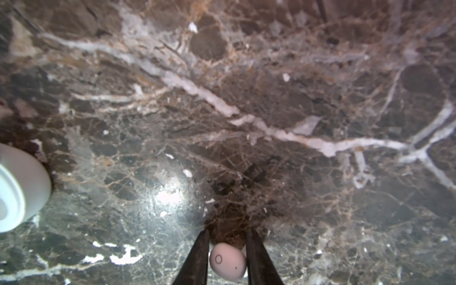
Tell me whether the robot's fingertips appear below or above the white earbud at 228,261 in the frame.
above

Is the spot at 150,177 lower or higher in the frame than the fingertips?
higher

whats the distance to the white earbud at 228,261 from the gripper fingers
0.4 inches

